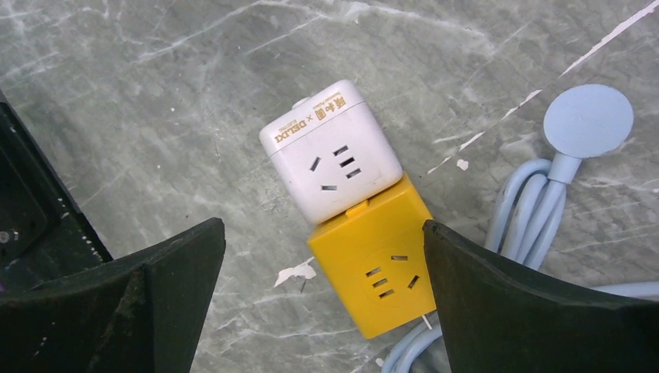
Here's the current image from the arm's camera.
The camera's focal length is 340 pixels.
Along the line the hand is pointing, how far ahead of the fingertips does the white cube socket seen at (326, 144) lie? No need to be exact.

approximately 40 millimetres

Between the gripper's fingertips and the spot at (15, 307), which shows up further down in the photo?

the spot at (15, 307)

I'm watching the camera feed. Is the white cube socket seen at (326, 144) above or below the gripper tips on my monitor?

above

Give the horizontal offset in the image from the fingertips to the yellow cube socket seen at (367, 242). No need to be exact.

21 millimetres to the right

